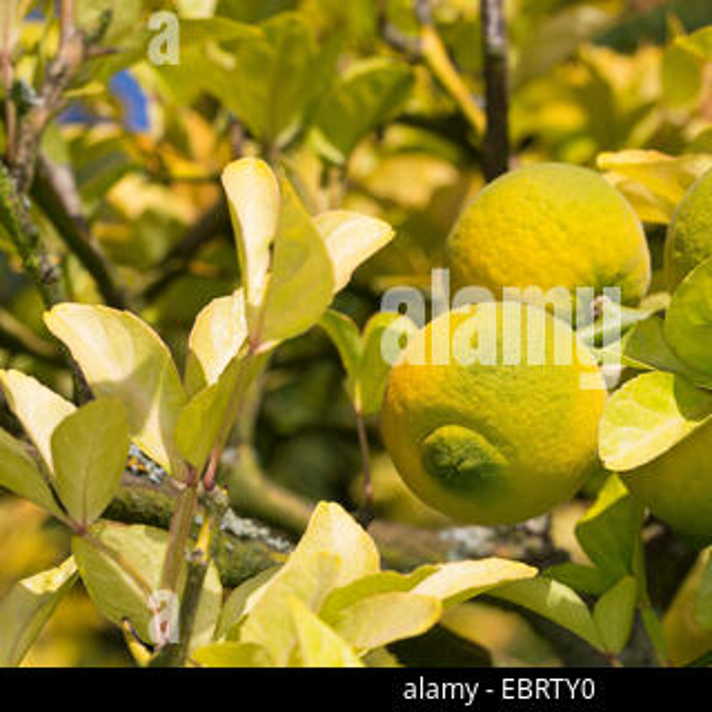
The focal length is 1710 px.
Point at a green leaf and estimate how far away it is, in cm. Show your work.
Position in the image: (125, 372)
Endpoints: (72, 303), (179, 475)
Size in pixels = √((179 - 72)² + (475 - 303)²) = 203 px
Real size ≈ 3.5 cm
Distance from the camera = focal length × real size / size in pixels = 1710 × 3.5 / 203 = 29.5 cm
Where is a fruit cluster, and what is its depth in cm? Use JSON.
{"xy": [597, 245], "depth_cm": 33.5}
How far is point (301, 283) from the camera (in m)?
0.275
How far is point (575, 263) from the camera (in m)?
0.333
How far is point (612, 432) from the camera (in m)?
0.310
